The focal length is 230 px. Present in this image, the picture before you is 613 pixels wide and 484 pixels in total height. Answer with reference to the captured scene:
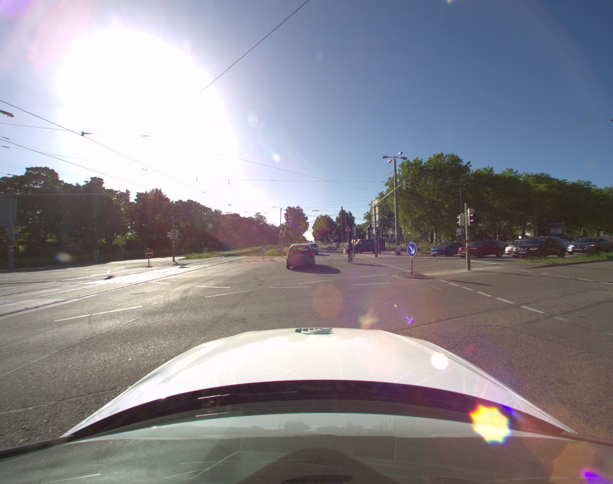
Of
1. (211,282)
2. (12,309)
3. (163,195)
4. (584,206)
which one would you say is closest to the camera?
(12,309)

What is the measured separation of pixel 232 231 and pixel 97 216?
47.7 metres

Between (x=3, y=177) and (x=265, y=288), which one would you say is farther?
(x=3, y=177)

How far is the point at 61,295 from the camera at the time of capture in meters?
7.14

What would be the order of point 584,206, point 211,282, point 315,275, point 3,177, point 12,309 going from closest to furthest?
point 12,309
point 211,282
point 315,275
point 3,177
point 584,206

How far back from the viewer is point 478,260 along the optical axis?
52.2 feet

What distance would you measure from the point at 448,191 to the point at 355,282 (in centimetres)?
3790

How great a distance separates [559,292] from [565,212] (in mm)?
64857

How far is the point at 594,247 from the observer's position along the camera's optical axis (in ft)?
66.4

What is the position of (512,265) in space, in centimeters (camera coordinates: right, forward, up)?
(1055, 1200, -130)

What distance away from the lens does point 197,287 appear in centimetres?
774

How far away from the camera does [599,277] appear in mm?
8506

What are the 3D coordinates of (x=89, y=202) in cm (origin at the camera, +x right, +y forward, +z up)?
(-2855, 2967, 485)

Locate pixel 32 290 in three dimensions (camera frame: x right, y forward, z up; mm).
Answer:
(-10163, 8380, -1783)

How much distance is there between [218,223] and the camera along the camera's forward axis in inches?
2623

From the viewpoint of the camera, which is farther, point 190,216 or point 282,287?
point 190,216

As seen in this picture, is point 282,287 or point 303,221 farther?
point 303,221

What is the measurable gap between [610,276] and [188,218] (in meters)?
58.1

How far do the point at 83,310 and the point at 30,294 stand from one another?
14.0 feet

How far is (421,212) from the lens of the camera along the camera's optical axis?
134 feet

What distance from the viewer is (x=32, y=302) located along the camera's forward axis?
250 inches

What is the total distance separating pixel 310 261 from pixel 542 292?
29.8ft

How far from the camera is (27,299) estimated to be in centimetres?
677
